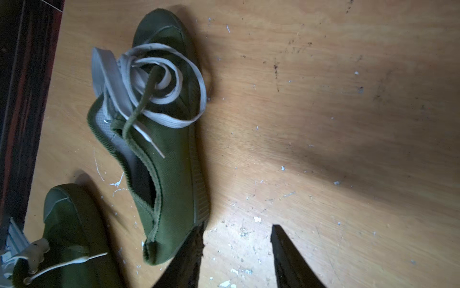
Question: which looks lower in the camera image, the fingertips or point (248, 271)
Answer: point (248, 271)

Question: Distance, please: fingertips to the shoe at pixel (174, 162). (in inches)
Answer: about 3.2 inches

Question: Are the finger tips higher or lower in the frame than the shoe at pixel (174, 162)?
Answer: lower

